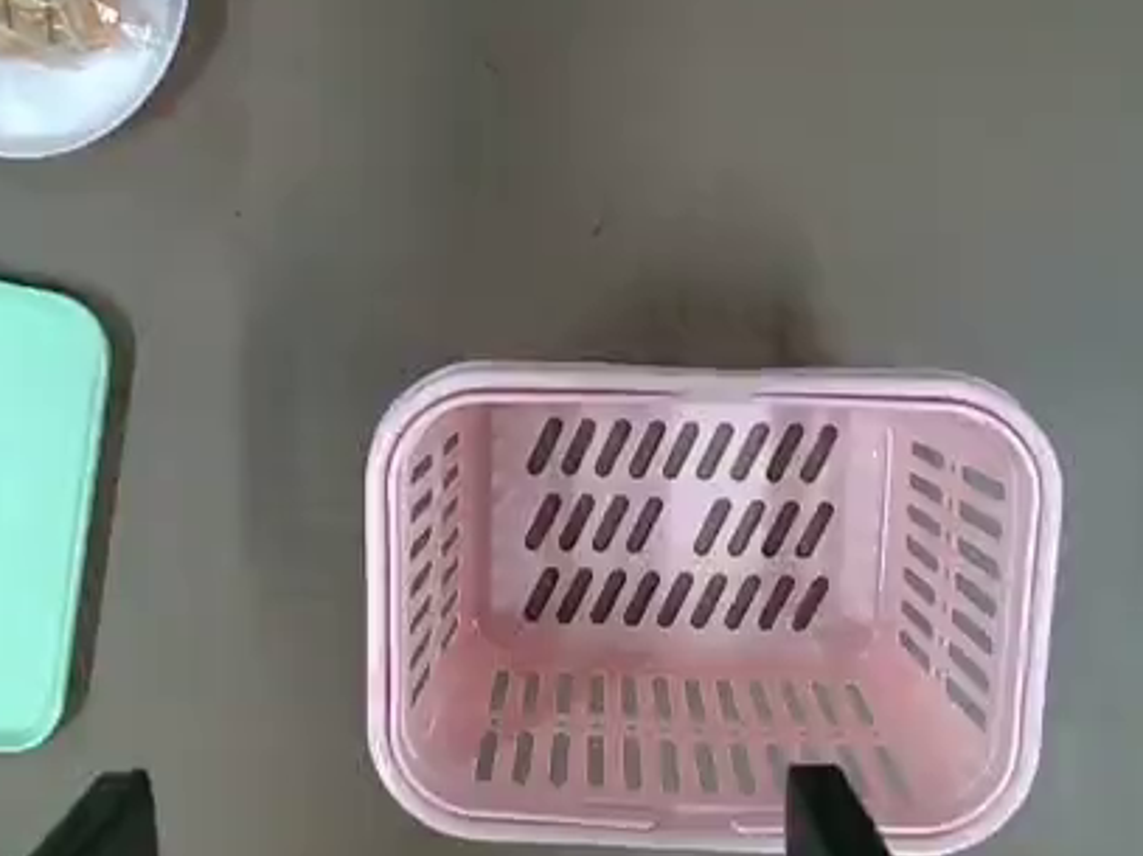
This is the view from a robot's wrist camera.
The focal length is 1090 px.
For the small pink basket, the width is 10.8 inches.
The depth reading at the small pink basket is 23.3 inches.
